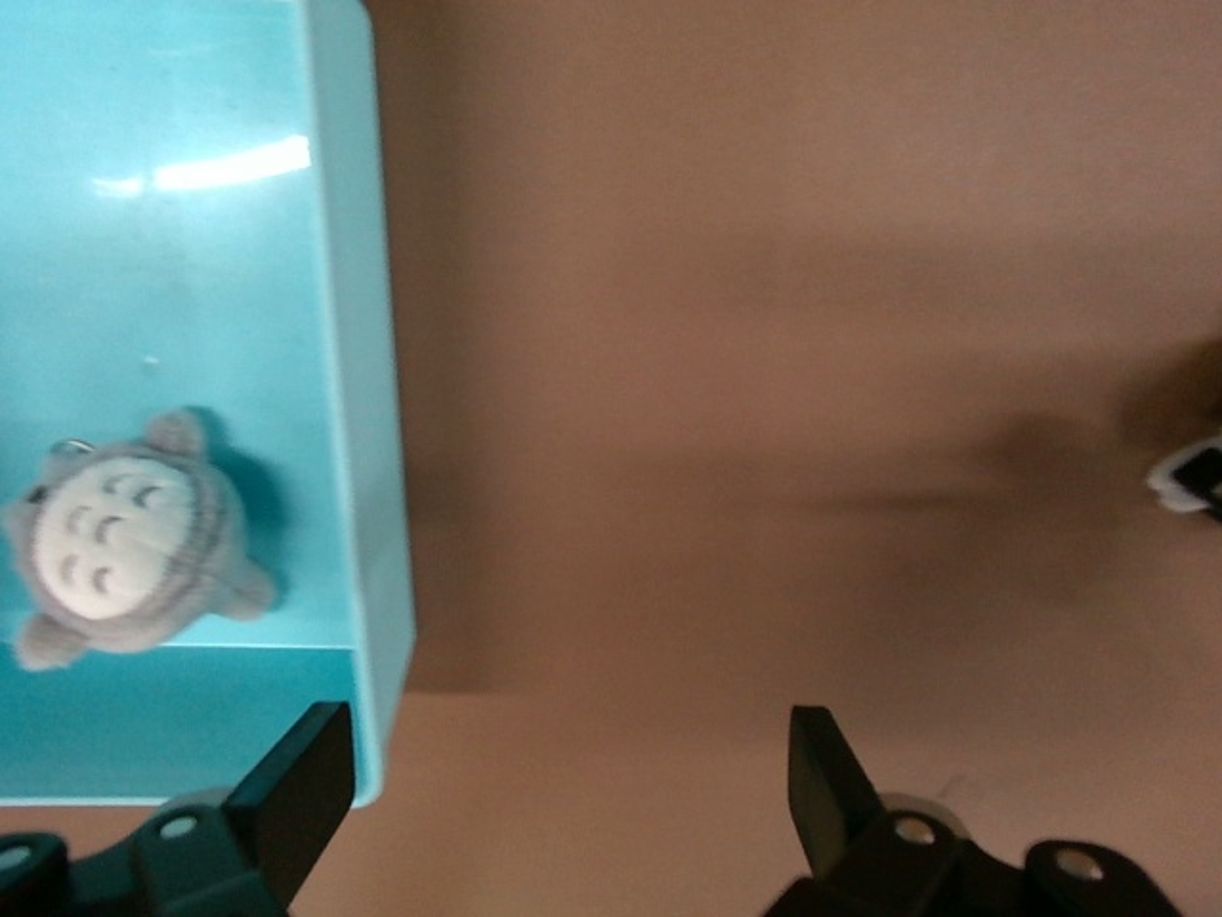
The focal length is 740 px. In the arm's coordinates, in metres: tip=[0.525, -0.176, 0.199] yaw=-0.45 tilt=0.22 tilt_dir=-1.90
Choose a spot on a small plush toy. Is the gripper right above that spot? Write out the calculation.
Small plush toy: pixel (128, 533)
Where the gripper would land: (583, 468)
Error right in the picture ≈ -0.184 m
Error up in the picture ≈ -0.003 m
Picture right, in the arm's axes = (cos(yaw), sin(yaw)) = (cos(-0.45), sin(-0.45)) = (0.900, -0.435)
Picture up, in the arm's axes = (-sin(yaw), cos(yaw)) = (0.435, 0.900)
Move = error right × picture right + error up × picture up = -0.184 × (0.900, -0.435) + (-0.003) × (0.435, 0.900) = (-0.167, 0.077) m
Target = tip + move = (0.525, -0.176) + (-0.167, 0.077) = (0.358, -0.099) m
Distance to move = √((-0.167)² + 0.077²) = 0.184 m
Lined up (within 0.02 m)? 0.184 ≥ 0.02, so no
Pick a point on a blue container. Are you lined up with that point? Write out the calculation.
Blue container: pixel (193, 237)
Where the gripper would land: (583, 468)
Error right in the picture ≈ -0.165 m
Error up in the picture ≈ 0.111 m
Picture right, in the arm's axes = (cos(yaw), sin(yaw)) = (cos(-0.45), sin(-0.45)) = (0.900, -0.435)
Picture up, in the arm's axes = (-sin(yaw), cos(yaw)) = (0.435, 0.900)
Move = error right × picture right + error up × picture up = -0.165 × (0.900, -0.435) + 0.111 × (0.435, 0.900) = (-0.100, 0.172) m
Target = tip + move = (0.525, -0.176) + (-0.100, 0.172) = (0.425, -0.004) m
Distance to move = √((-0.100)² + 0.172²) = 0.199 m
Lined up (within 0.02 m)? 0.199 ≥ 0.02, so no
